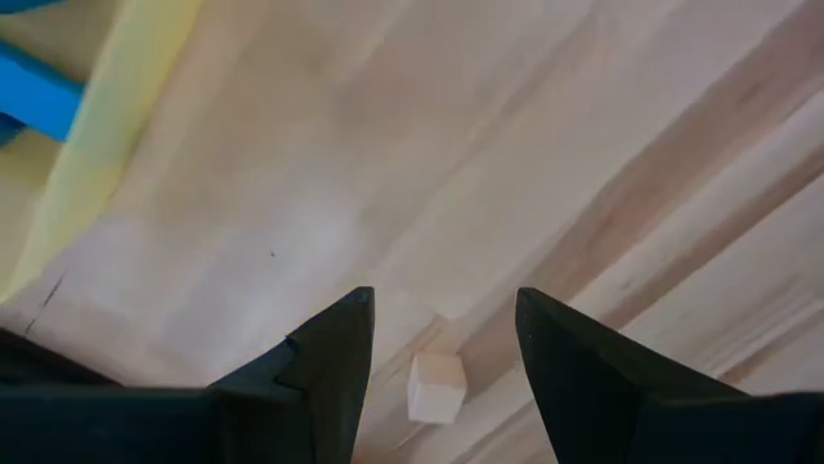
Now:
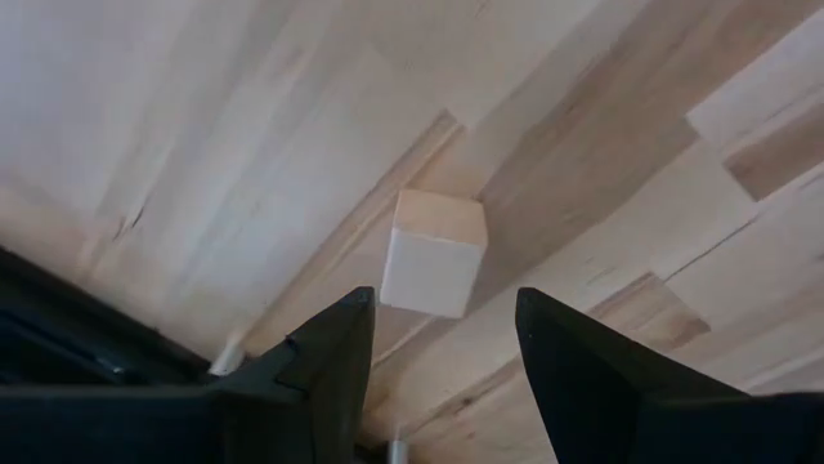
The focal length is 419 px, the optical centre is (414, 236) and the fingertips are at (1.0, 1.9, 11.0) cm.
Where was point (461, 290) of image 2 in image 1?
[453, 410]
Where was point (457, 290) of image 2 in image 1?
[451, 410]
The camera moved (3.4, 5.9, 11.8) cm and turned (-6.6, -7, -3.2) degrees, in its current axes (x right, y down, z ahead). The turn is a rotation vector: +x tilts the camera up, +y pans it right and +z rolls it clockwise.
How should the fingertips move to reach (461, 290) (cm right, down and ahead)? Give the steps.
In image 1: (453, 410)
Lens distortion: small
Without the rotation = (453, 410) rotated by (6.6, 7, 3.2) degrees = (495, 361)
Disparity in y = 361 - 290 = 71 px
Pixels from centre = 361 - 236 = 125 px
Depth = (focal length · move down - pixels from centre · move ahead) / disparity = (419 · 5.9 - 125 · 11.8) / 71 = (2472.1 - 1475) / 71 = 997.1 / 71 = 14.0 cm
Right of the camera = (x - centre x) · depth / focal length = (461 - 414) · 14.0 / 419 = 1.6 cm
Down from the camera = (y - centre y) · depth / focal length = (290 - 236) · 14.0 / 419 = 1.8 cm
From the fingertips = (right, down, depth) - fingertips = (1.6, 1.8, 14.0) - (1.0, 1.9, 11.0) = (0.6, -0.1, 3.0) cm
Is that point where the fingertips would close? no
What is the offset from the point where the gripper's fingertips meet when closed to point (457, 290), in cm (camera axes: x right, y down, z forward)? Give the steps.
In image 1: (451, 410)
Lens distortion: small
Without the rotation = (451, 410) rotated by (6.6, 7, 3.2) degrees = (493, 361)
Disparity in y = 361 - 290 = 71 px
Pixels from centre = 361 - 236 = 125 px
Depth = (focal length · move down - pixels from centre · move ahead) / disparity = (419 · 5.9 - 125 · 11.8) / 71 = (2472.1 - 1475) / 71 = 997.1 / 71 = 14.0 cm
Right of the camera = (x - centre x) · depth / focal length = (457 - 414) · 14.0 / 419 = 1.4 cm
Down from the camera = (y - centre y) · depth / focal length = (290 - 236) · 14.0 / 419 = 1.8 cm
From the fingertips = (right, down, depth) - fingertips = (1.4, 1.8, 14.0) - (1.0, 1.9, 11.0) = (0.4, -0.1, 3.0) cm
Is that point where the fingertips would close? no
